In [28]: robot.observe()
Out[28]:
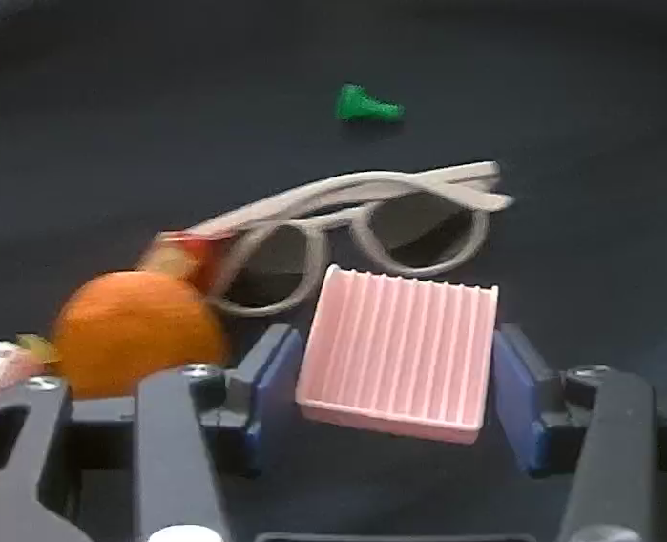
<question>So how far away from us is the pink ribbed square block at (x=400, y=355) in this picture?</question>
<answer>About 131 millimeters.</answer>
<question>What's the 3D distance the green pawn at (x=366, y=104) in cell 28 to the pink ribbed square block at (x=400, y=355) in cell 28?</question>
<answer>About 195 millimeters.</answer>
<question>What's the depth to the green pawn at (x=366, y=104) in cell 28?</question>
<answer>About 305 millimeters.</answer>
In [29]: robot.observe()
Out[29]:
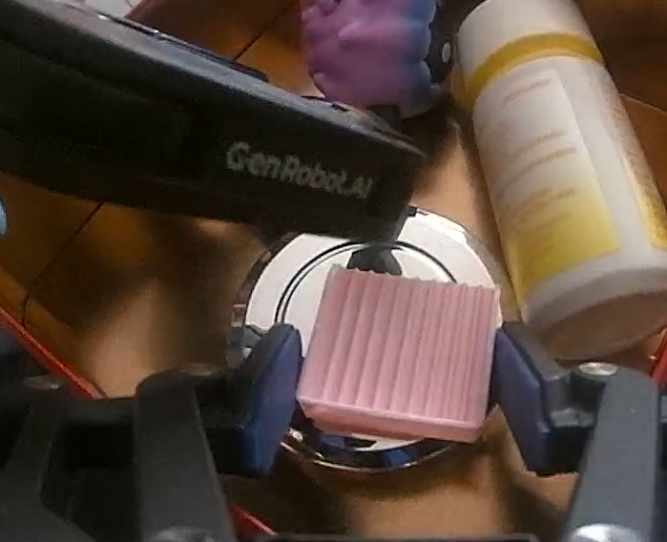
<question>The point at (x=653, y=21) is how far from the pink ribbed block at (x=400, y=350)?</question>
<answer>About 138 millimeters.</answer>
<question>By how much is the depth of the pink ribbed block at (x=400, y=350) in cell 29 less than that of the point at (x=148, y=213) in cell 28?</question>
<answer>165 millimeters.</answer>
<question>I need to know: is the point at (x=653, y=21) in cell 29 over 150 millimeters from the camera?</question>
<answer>Yep.</answer>
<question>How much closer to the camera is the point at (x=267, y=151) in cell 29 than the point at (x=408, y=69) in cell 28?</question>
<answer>222 millimeters.</answer>
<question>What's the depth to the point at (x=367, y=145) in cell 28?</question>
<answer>About 300 millimeters.</answer>
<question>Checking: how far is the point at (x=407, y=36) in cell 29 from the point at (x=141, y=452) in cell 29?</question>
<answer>About 160 millimeters.</answer>
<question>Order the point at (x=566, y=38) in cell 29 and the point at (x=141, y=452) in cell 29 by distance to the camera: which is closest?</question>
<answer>The point at (x=141, y=452) in cell 29.</answer>
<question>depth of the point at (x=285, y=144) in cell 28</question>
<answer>About 309 millimeters.</answer>
